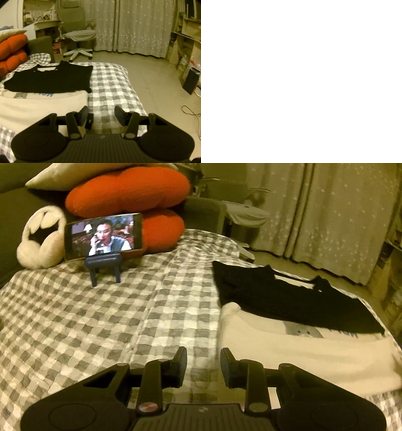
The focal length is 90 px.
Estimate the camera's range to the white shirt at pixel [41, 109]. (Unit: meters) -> 0.20 m.
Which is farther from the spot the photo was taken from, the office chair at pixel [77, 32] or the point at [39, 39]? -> The office chair at pixel [77, 32].
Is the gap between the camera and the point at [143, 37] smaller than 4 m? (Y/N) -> Y.
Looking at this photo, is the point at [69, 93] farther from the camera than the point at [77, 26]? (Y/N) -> N.
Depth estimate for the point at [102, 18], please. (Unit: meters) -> 1.44 m.
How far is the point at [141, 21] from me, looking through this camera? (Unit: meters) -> 1.36 m.
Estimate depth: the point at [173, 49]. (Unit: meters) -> 1.47 m.
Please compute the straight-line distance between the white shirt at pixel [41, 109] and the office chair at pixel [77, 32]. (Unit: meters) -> 1.31 m.
